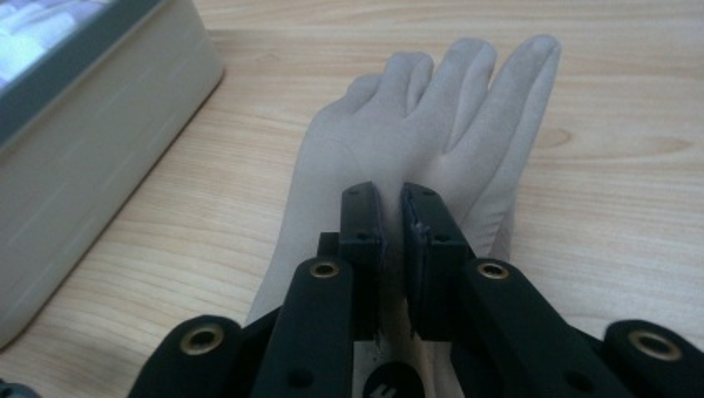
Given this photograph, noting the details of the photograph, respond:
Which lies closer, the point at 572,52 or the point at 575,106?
the point at 575,106

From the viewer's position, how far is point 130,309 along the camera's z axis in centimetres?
18.6

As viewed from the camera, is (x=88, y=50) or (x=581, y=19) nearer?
(x=88, y=50)

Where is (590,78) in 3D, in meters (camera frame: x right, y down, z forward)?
(0.141, -0.071, 0.211)

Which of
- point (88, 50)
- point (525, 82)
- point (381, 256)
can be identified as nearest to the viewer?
point (381, 256)

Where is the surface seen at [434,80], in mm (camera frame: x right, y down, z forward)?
(37, -53, 161)

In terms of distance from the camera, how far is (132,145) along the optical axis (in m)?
0.223

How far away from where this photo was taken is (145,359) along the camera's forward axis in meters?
0.169

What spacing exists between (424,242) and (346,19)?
27.8 cm

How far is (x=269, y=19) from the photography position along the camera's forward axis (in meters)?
0.328

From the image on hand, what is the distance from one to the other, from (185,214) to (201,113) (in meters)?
0.091

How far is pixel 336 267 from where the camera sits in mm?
72

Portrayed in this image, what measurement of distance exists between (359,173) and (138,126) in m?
0.173

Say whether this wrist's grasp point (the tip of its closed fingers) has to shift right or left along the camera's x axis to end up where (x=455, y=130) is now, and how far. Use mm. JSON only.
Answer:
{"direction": "right", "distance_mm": 31}

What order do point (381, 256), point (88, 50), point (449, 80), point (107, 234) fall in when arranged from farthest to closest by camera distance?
point (107, 234) > point (88, 50) > point (449, 80) > point (381, 256)

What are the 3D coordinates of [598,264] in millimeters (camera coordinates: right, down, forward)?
(105, 28, 152)

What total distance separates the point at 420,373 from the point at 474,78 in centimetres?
12.5

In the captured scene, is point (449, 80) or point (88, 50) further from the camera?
point (88, 50)

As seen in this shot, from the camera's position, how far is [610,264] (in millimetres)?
151

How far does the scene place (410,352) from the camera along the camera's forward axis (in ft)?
0.270

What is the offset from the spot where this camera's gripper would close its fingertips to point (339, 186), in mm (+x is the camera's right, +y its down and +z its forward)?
(-13, -11, 10)

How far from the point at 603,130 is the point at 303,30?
23.6 centimetres

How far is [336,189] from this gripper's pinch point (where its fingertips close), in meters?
0.019

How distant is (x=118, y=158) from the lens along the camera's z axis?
0.216m

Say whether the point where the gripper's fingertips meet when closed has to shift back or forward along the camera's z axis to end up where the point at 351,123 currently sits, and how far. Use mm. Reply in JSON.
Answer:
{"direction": "forward", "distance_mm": 27}

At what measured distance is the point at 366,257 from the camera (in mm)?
76

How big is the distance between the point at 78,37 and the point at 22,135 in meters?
0.055
